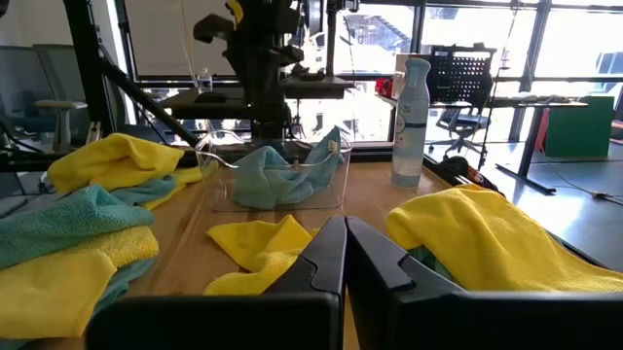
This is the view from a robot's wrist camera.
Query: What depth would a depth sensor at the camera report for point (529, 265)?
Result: about 30cm
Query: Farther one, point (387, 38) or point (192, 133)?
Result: point (387, 38)
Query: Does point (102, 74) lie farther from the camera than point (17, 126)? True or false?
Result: false
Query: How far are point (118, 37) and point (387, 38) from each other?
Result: about 273cm
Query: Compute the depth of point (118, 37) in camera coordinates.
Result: about 308cm
